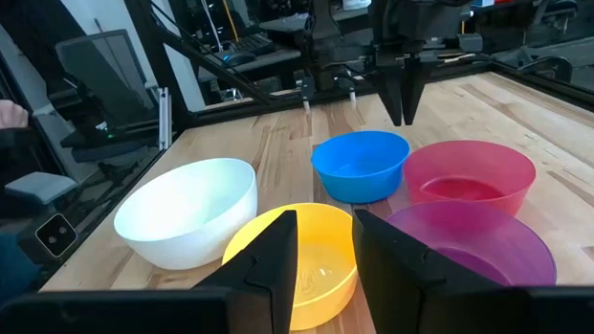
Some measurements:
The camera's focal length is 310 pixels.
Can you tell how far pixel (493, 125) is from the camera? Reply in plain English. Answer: Along the camera's viewing axis, pixel (493, 125) is 18.5 in out.
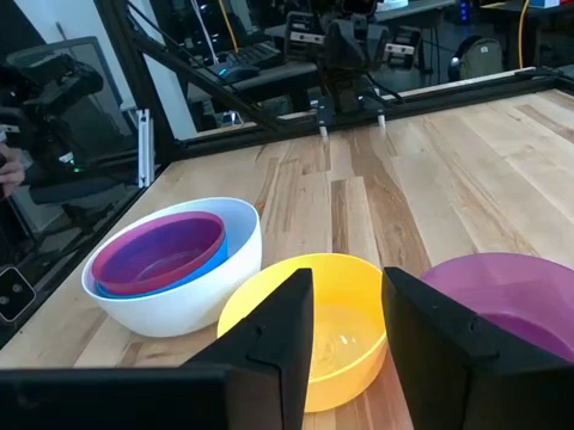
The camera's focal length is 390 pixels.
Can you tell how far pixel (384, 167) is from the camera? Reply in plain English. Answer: Along the camera's viewing axis, pixel (384, 167) is 20.9 in out.
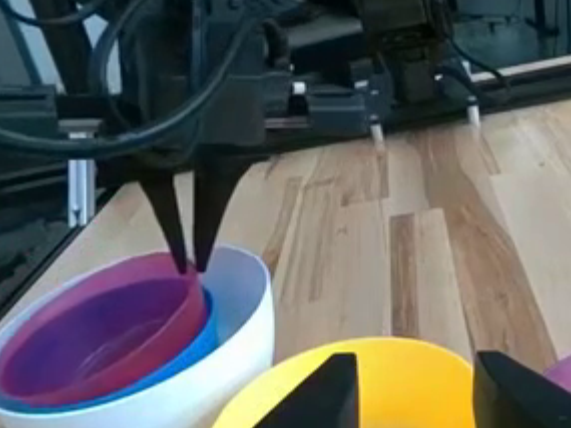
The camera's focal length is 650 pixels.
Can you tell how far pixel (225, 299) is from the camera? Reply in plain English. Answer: Along the camera's viewing axis, pixel (225, 299) is 15.3 in out.
